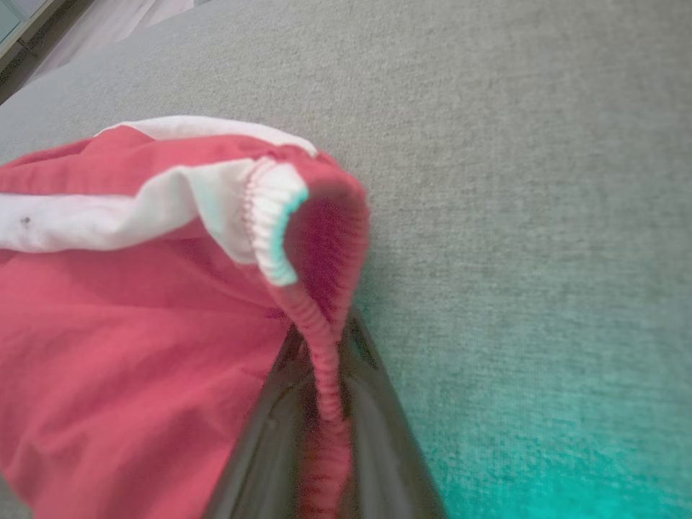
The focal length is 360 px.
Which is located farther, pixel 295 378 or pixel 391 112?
pixel 391 112

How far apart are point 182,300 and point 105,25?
230.8 centimetres

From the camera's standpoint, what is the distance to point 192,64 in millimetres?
214

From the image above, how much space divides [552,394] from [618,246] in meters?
0.039

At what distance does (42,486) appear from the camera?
86 mm

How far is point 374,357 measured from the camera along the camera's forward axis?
77 millimetres

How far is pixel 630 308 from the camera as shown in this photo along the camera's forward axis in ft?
0.262

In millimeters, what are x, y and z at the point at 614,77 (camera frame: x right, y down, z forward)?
(78, -53, 110)

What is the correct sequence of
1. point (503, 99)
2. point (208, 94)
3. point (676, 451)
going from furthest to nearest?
point (208, 94) > point (503, 99) > point (676, 451)

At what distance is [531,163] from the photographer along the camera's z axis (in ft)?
0.340

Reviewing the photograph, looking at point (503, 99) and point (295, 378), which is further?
point (503, 99)

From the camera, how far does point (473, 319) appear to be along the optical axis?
0.089m

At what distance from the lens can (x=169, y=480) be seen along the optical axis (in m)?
0.078

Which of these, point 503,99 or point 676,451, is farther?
point 503,99

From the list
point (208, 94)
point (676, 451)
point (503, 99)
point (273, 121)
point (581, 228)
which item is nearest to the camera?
point (676, 451)

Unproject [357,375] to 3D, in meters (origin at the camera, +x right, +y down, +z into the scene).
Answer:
(0.002, 0.024, 0.072)

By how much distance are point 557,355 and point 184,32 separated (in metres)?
0.302

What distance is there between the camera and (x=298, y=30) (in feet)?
0.615

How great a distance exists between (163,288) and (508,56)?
0.455 ft

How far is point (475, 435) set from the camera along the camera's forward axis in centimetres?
7.8

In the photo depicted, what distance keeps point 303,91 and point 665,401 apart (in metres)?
0.155

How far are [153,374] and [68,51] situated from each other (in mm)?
2407

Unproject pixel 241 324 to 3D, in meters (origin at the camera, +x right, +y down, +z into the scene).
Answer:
(-0.030, 0.018, 0.099)
